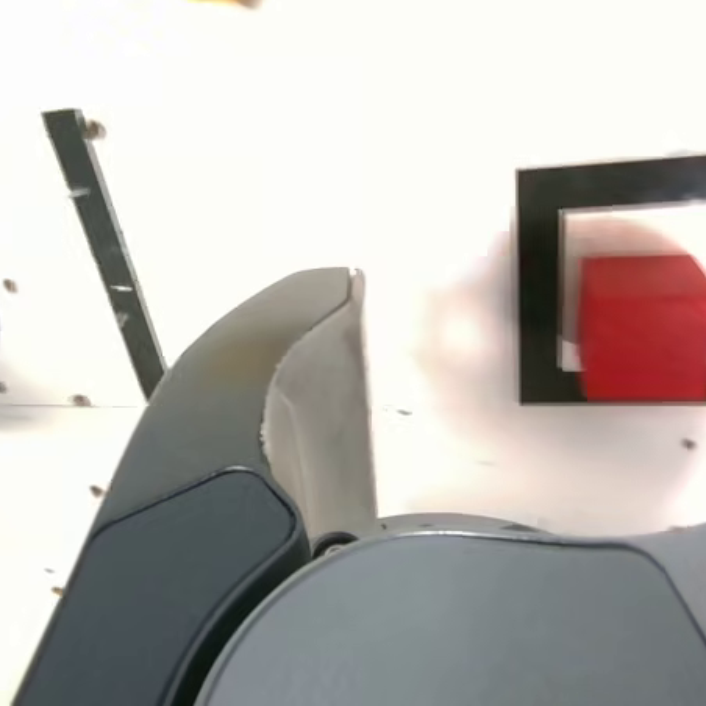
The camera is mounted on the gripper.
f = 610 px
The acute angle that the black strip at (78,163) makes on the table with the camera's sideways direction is 81 deg.
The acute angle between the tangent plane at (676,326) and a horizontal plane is 3 deg.
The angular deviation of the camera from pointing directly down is 33 deg.
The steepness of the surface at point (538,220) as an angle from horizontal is 0 deg.
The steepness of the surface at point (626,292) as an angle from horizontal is 88 deg.
